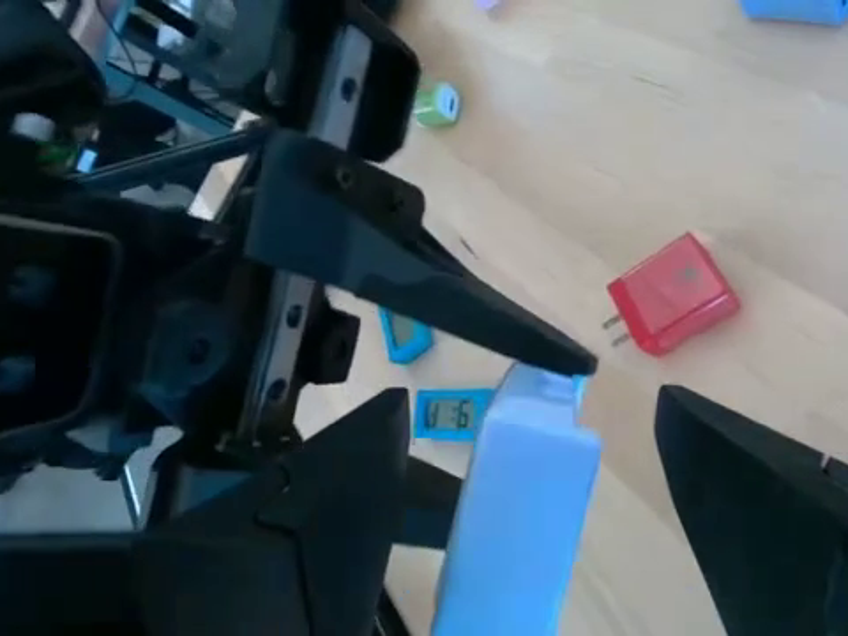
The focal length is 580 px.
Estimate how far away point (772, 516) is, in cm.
7.1
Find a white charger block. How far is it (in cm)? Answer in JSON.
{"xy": [536, 456], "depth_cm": 7.4}
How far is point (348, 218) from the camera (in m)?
0.13
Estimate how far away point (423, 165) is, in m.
0.50
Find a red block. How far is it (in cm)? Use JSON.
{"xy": [673, 294], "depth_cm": 30.7}
